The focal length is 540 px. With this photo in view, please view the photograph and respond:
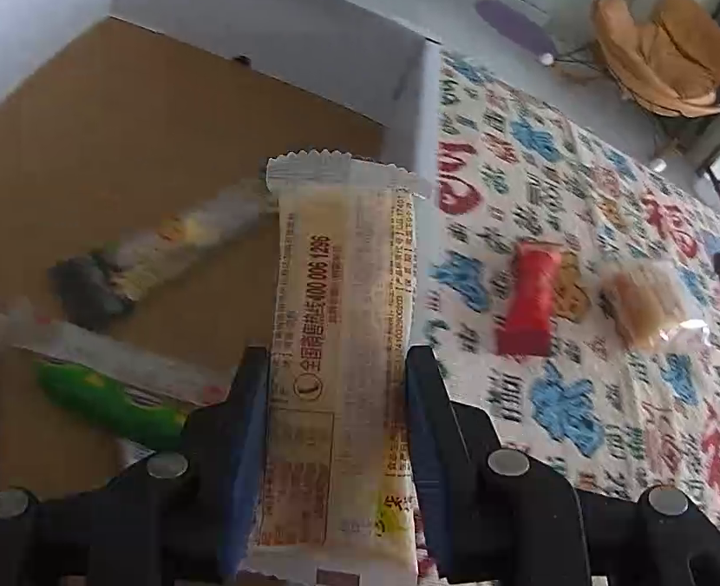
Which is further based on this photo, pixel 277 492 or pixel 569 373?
pixel 569 373

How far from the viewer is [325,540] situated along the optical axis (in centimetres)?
11.0

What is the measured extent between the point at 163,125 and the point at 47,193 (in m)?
0.11

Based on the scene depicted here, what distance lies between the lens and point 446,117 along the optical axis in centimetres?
55.2

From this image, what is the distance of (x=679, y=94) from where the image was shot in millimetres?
1749

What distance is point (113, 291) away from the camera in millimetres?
266

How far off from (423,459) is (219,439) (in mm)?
37

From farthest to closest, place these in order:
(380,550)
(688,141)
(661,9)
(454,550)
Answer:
(688,141), (661,9), (380,550), (454,550)

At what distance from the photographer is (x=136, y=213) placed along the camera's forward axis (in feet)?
1.04

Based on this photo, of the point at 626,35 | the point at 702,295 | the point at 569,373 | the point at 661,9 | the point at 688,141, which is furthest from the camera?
the point at 688,141

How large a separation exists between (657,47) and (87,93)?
2494mm

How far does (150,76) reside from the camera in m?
0.40

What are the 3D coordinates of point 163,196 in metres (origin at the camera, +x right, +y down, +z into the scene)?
(-0.129, -0.061, 0.331)

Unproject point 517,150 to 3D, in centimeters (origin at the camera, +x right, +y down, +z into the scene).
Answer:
(18.2, -15.9, 57.8)

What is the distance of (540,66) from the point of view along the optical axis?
220.3 cm

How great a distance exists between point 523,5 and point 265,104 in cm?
269.9

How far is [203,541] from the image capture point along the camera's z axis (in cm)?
6.9

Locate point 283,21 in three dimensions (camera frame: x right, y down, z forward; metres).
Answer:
(-0.065, -0.230, 0.411)

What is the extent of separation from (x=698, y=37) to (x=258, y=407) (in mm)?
2798

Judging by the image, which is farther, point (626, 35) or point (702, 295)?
point (626, 35)

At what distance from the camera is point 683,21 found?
203.5 cm

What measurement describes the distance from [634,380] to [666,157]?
87.71 inches

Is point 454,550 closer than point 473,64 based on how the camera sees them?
Yes
